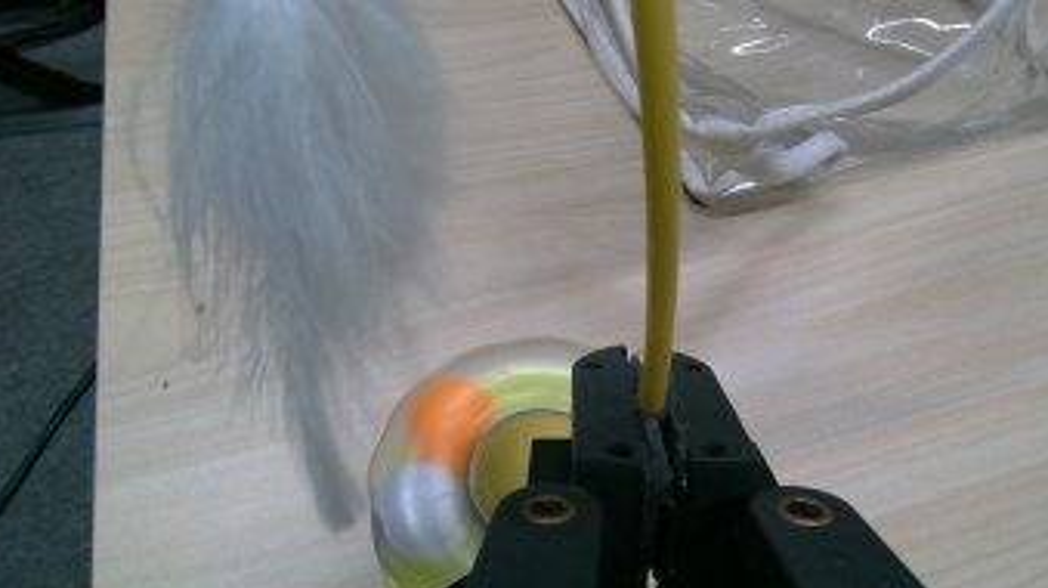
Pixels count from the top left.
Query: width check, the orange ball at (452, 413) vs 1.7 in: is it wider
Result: No.
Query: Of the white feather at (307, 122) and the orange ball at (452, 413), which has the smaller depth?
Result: orange ball
